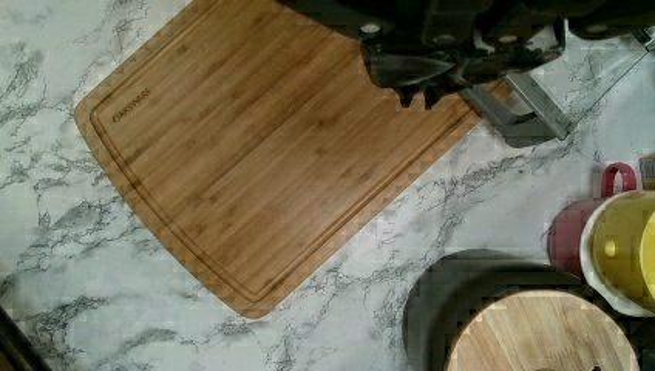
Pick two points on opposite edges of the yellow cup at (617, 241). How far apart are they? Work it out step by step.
Physical size ≈ 9.7 cm
Edges: (617, 195), (617, 309)
Size in pixels = 309 − 195 = 114 px
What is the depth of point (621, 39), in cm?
51.1
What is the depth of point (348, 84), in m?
0.50
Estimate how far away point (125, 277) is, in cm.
50.4
